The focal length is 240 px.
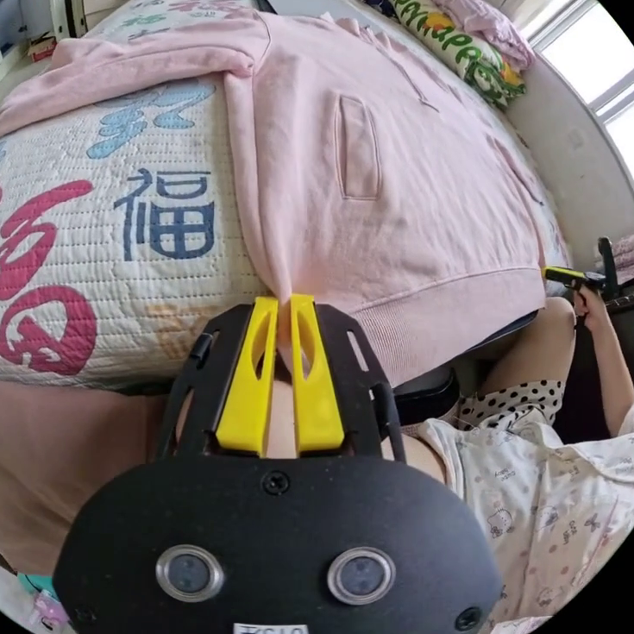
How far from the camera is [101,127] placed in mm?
200

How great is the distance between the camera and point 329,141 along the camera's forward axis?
1.066 ft

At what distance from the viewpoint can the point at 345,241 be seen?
0.299m

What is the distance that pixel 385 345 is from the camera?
30.9 cm

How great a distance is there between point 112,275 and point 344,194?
313 mm

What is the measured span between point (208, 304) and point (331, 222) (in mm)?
183

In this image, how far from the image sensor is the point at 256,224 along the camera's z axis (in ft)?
0.873

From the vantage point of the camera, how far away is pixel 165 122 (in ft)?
0.825

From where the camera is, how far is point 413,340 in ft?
1.061

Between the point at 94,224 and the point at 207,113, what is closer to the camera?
the point at 94,224

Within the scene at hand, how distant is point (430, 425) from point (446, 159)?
0.645 meters

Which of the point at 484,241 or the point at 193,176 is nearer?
the point at 193,176

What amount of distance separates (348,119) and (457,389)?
0.885 m

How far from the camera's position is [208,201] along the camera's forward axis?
25.4cm

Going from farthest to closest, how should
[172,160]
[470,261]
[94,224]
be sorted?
1. [470,261]
2. [172,160]
3. [94,224]

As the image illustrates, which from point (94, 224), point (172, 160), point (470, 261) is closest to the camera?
point (94, 224)

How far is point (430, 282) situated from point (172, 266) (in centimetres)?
34.9

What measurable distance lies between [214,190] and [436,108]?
0.744 m

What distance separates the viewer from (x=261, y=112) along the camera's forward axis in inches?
11.51

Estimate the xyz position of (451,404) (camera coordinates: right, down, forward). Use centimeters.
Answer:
(46.5, 30.3, 74.6)

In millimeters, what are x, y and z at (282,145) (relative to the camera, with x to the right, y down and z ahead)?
(-42, -239, 283)

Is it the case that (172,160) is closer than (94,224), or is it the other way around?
(94,224)

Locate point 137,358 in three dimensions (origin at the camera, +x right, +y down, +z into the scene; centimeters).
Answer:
(-22.8, 5.9, 25.5)
